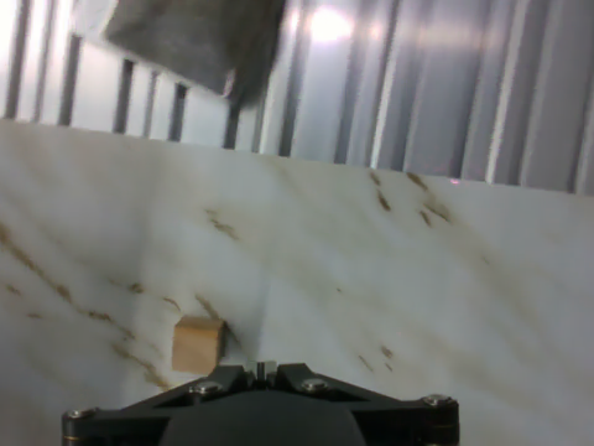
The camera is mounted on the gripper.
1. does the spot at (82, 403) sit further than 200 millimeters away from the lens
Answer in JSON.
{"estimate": true}
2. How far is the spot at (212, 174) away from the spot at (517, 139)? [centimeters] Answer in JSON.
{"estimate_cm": 21}
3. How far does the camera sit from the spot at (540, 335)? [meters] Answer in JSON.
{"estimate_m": 0.40}
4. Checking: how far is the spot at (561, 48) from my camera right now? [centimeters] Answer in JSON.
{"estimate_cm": 39}
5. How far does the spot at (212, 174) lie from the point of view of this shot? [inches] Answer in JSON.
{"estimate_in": 16}
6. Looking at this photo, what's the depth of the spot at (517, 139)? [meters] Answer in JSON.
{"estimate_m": 0.40}
